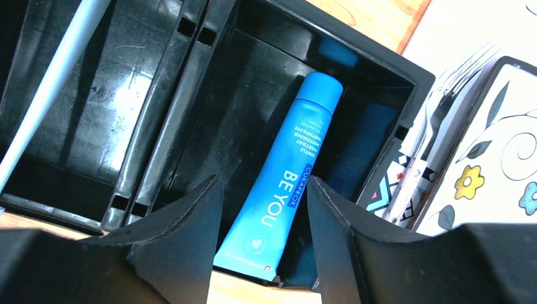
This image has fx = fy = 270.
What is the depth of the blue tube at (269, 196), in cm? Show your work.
Real span ≈ 14.8 cm
Edge pixels: (242, 273), (315, 72)
Apparent span = sqrt((315 - 242)^2 + (273 - 72)^2) = 214 px
Depth = focal length * real span / apparent span = 270 * 14.8 / 214 = 18.7 cm
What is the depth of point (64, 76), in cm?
16.0
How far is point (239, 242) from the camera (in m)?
0.184
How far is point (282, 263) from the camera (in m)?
0.207
